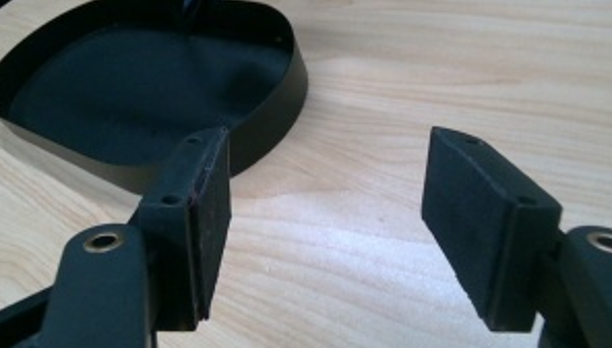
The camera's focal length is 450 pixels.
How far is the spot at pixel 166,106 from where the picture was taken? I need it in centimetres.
31 centimetres

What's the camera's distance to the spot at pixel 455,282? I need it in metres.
0.18 metres

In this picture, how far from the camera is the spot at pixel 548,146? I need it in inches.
8 inches

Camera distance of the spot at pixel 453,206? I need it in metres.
0.09 metres

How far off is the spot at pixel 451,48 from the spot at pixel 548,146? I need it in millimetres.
90 millimetres

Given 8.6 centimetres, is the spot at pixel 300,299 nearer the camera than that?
no

